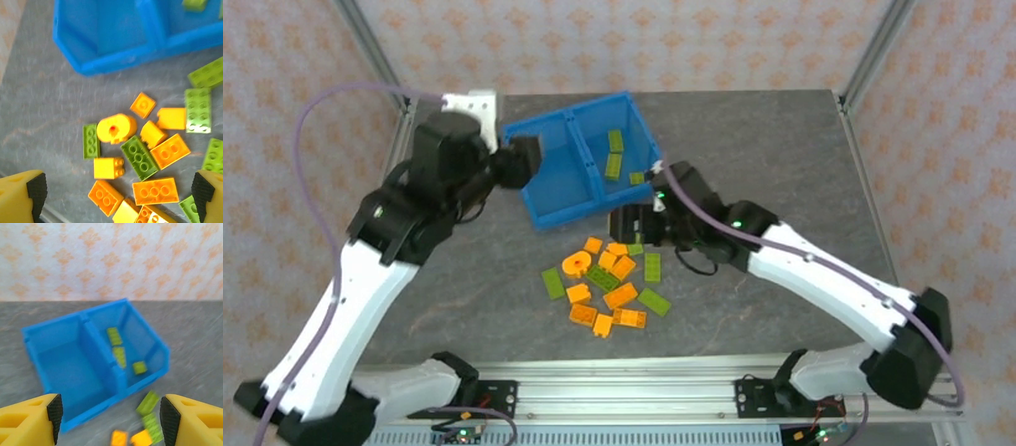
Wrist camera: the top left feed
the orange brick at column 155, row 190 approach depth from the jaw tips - 0.116 metres
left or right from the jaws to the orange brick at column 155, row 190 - Right
